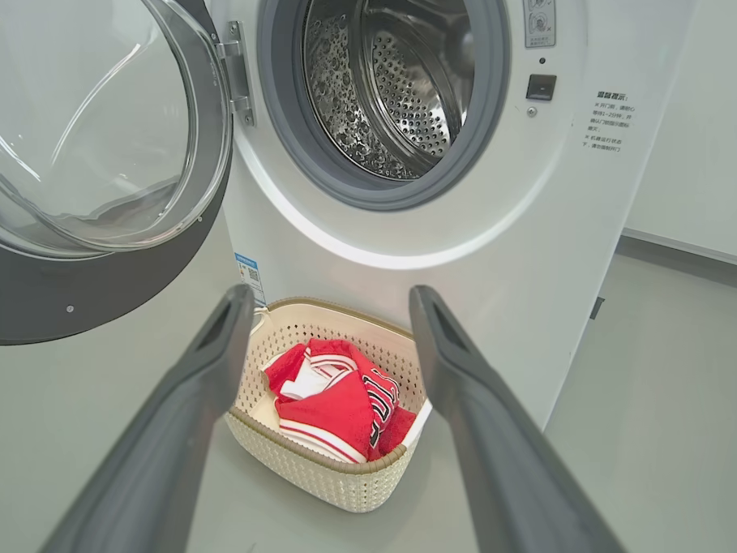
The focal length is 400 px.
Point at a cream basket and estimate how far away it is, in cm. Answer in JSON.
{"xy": [353, 486], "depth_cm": 45.3}
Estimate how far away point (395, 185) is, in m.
0.515
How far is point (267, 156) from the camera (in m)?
0.612
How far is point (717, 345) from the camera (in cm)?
67.8
